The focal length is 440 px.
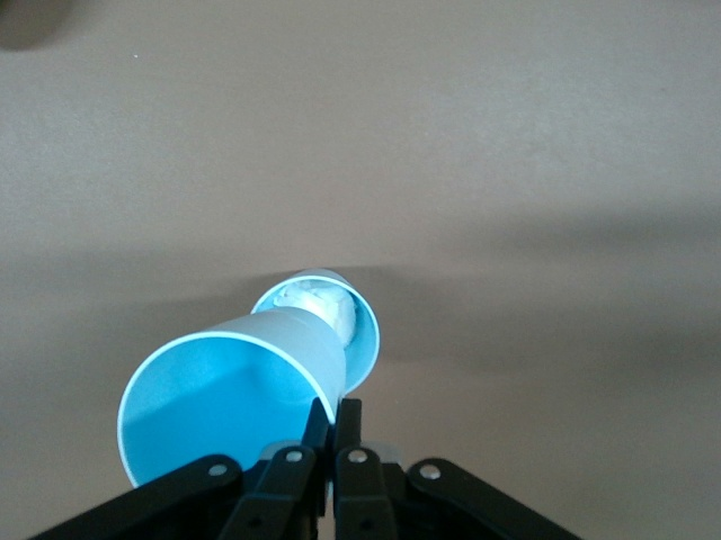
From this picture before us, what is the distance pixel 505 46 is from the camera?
300 millimetres

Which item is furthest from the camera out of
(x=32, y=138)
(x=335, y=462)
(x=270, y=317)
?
(x=32, y=138)

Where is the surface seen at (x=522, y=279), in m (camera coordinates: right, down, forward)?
(0.121, 0.004, 0.333)

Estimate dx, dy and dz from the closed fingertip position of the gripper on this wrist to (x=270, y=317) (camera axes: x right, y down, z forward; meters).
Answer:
(-0.030, -0.043, 0.027)

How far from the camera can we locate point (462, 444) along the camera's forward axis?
0.36 metres

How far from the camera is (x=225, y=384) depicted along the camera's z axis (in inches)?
8.02

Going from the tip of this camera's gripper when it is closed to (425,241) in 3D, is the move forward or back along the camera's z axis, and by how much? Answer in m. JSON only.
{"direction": "forward", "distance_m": 0.159}

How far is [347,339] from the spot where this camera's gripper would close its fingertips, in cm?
14.4

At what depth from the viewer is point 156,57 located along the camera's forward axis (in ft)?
0.95

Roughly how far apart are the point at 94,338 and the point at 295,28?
26.5 centimetres

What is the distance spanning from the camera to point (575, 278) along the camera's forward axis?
335 millimetres

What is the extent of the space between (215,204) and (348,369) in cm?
15.0

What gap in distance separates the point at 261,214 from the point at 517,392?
24.4 cm

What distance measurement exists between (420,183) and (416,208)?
18mm

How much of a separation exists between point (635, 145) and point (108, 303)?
0.41m

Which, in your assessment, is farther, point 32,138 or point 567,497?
point 567,497

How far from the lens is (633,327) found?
13.63 inches

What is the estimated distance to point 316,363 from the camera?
15.6cm

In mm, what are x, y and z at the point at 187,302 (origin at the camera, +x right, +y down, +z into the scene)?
(-130, 20, 322)

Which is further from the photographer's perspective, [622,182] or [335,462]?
[622,182]

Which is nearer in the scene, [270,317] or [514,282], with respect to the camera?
[270,317]

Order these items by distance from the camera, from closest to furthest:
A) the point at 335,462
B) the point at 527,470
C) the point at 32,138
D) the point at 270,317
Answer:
1. the point at 335,462
2. the point at 270,317
3. the point at 32,138
4. the point at 527,470

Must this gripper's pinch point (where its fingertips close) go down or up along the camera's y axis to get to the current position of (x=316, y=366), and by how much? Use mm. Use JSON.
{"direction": "up", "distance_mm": 30}

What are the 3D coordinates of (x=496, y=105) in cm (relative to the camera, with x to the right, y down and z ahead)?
(9.3, -12.0, 30.7)

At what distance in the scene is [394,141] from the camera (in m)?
0.31

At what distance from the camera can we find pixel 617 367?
13.87 inches

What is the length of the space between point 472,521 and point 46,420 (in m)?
0.37
